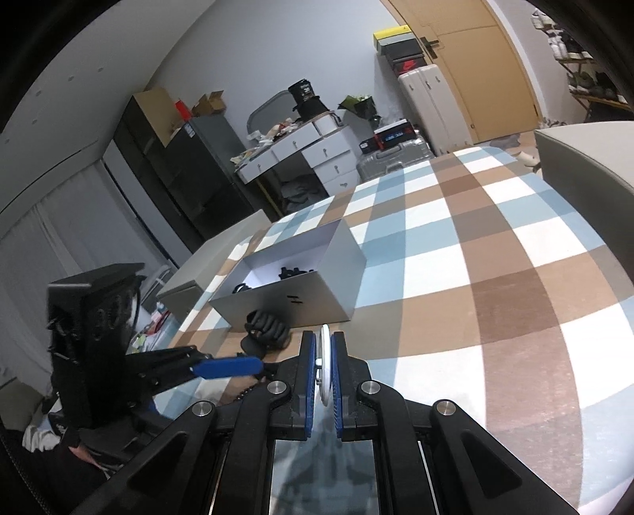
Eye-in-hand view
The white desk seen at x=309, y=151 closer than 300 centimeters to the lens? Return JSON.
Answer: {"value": true}
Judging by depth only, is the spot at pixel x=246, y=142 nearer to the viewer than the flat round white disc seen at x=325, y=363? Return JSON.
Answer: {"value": false}
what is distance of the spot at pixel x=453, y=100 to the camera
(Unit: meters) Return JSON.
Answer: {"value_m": 1.085}
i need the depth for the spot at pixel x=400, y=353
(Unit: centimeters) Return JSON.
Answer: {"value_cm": 17.4}
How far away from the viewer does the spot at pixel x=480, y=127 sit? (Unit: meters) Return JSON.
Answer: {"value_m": 1.480}
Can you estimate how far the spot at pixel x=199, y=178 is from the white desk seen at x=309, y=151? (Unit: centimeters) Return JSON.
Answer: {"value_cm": 115.2}
